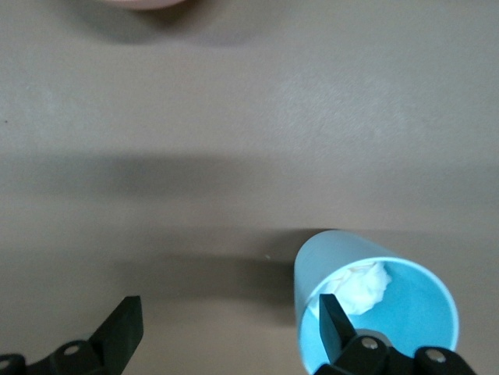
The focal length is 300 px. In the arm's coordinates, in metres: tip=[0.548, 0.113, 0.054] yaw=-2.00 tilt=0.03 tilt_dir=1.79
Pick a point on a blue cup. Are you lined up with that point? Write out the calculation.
Blue cup: at (416, 312)
Spot straight below the gripper: (237, 261)
Offset right in the picture ≈ 0.108 m
Offset up in the picture ≈ -0.017 m
Picture right, in the arm's axes = (cos(yaw), sin(yaw)) = (cos(-2.00), sin(-2.00)) = (-0.416, -0.909)
Picture up, in the arm's axes = (-sin(yaw), cos(yaw)) = (0.909, -0.416)
Move = offset right × picture right + offset up × picture up = 0.108 × (-0.416, -0.909) + (-0.017) × (0.909, -0.416) = (-0.060, -0.091) m
New position = tip + move = (0.548, 0.113) + (-0.060, -0.091) = (0.488, 0.022) m
Distance to move = √((-0.060)² + (-0.091)²) = 0.109 m
Lined up (within 0.02 m)? 0.109 ≥ 0.02, so no
